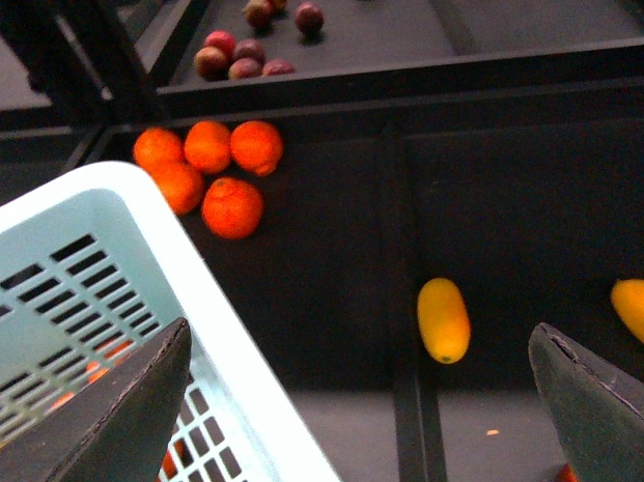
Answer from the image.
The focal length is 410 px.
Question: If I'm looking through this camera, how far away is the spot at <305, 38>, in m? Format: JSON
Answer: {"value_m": 1.107}

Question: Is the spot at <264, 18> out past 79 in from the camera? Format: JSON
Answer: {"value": false}

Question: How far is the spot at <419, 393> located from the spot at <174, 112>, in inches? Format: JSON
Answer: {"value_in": 30.1}

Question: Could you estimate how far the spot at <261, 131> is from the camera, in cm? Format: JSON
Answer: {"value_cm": 75.0}

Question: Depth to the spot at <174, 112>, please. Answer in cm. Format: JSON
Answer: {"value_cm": 90.5}

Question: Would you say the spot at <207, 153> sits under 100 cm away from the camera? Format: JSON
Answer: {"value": true}

